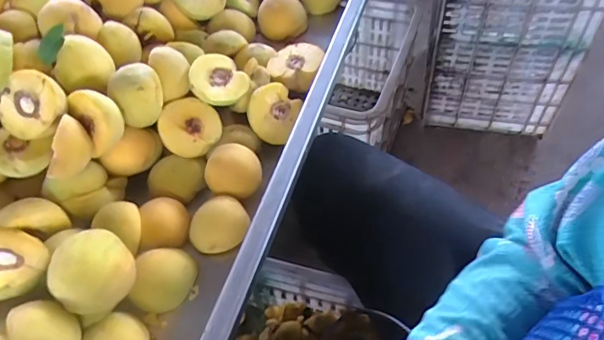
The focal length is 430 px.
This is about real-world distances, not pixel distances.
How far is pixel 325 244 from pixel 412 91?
0.68 meters

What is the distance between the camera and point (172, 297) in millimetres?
407

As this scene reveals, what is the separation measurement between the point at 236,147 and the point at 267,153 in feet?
0.18

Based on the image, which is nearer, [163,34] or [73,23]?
[73,23]

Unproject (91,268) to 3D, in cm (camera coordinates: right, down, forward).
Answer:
(-17.4, 8.2, 35.9)

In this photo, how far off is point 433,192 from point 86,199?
351mm

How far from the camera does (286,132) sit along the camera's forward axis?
500 mm

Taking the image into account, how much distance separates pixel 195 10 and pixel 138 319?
411 mm

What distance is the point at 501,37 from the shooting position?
79.1 cm

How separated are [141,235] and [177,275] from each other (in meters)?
0.06

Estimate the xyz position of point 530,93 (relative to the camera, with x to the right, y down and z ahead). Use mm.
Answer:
(464, -156, 882)

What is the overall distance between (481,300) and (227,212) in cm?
24.7

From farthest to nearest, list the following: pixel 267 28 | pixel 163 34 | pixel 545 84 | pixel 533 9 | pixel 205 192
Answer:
1. pixel 545 84
2. pixel 533 9
3. pixel 267 28
4. pixel 163 34
5. pixel 205 192

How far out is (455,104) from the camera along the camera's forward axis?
3.082ft

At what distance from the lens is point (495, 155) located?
3.169 ft

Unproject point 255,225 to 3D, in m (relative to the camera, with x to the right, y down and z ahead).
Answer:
(-0.042, 0.050, 0.392)

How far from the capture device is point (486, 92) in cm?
89.7

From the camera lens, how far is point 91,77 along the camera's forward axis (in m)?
0.47

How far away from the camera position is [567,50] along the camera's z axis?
78.7 cm

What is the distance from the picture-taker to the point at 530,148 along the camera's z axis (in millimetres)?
953

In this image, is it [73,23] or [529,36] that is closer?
[73,23]

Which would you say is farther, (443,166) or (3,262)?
(443,166)

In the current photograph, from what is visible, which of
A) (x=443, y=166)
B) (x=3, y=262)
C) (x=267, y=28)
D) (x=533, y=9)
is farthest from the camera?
(x=443, y=166)
